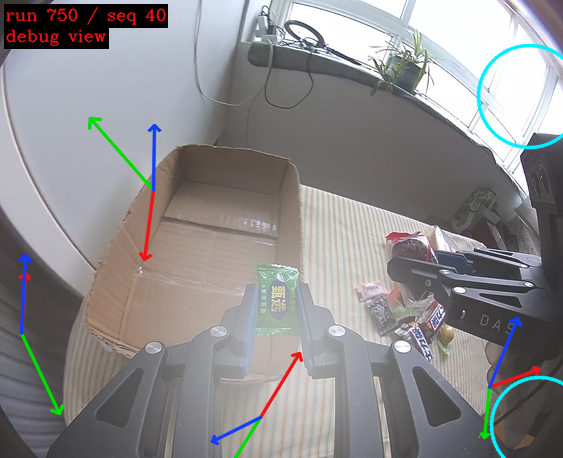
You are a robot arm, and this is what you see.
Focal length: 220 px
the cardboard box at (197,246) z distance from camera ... 23.6 cm
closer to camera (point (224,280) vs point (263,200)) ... Point (224,280)
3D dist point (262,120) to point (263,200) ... 43.9 cm
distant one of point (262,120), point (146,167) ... Point (262,120)
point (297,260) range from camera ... 19.0 cm
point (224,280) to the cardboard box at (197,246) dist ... 5.2 cm
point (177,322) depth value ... 17.8 cm
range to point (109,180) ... 19.8 cm
